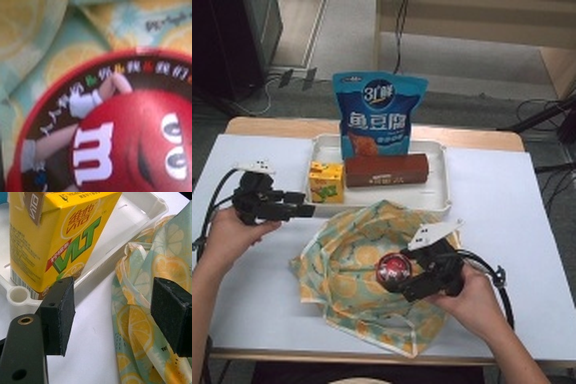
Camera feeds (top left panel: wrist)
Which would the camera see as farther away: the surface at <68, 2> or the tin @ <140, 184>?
The surface at <68, 2>.

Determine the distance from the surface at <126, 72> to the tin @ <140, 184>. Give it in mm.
28 mm.

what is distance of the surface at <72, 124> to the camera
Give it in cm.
8.9 cm.

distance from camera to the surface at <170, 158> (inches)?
3.1 in.

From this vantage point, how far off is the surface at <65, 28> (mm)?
205 mm.

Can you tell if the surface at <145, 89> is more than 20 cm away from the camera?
No.

